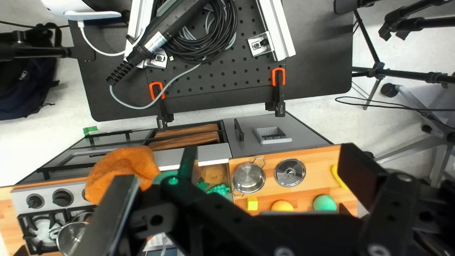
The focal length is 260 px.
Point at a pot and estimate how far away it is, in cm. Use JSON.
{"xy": [249, 177], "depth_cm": 79.3}
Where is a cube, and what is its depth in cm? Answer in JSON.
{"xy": [252, 203], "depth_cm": 80.3}
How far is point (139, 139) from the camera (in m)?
1.180
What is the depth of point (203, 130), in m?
1.207
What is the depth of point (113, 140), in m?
1.207
